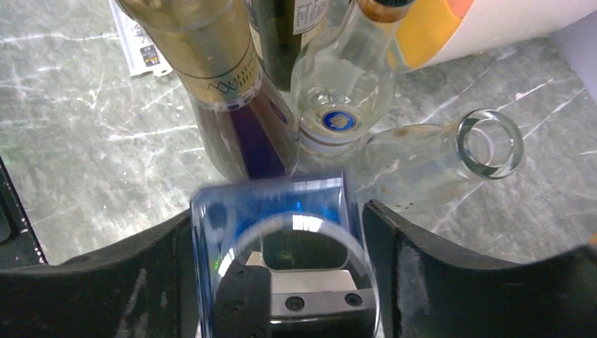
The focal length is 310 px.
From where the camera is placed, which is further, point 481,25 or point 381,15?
point 481,25

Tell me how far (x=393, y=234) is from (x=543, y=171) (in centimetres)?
40.8

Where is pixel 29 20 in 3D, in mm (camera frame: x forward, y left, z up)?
(379, 344, 184)

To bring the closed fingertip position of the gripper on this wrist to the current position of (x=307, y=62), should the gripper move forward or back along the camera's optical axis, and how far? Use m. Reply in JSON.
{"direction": "forward", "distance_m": 0.083}

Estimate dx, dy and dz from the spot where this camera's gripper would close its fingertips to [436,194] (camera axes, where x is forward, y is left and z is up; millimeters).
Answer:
(14, -77, 4)

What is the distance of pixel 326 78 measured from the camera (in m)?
0.224

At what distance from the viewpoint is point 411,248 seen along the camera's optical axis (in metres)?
0.084

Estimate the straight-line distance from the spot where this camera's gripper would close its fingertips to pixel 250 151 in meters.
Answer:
0.038

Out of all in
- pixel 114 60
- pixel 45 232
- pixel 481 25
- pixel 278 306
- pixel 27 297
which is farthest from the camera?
pixel 114 60

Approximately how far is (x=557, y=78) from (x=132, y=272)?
53.6 centimetres

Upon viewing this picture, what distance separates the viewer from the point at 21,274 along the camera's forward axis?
0.045 m

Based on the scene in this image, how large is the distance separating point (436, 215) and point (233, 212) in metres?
0.321

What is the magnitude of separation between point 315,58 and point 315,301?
0.179m

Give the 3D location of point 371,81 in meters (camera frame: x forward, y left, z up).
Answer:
(0.221, -0.049, 0.063)

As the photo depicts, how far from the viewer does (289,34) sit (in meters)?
0.259

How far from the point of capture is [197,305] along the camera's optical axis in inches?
4.58

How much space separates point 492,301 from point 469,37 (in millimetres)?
260

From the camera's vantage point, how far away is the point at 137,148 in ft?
1.201

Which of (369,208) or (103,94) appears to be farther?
(103,94)

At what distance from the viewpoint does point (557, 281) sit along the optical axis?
0.130ft

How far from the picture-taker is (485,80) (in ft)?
1.331

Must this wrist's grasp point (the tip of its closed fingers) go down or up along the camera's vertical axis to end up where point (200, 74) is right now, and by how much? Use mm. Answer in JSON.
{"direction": "up", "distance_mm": 46}

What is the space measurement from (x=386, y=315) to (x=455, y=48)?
0.242 meters

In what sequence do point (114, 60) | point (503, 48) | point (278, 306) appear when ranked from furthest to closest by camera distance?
point (503, 48), point (114, 60), point (278, 306)

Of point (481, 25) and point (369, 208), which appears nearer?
point (369, 208)

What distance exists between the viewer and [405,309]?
90 mm

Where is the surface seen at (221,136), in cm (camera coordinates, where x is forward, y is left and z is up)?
(14.8, 4.0, 1.5)
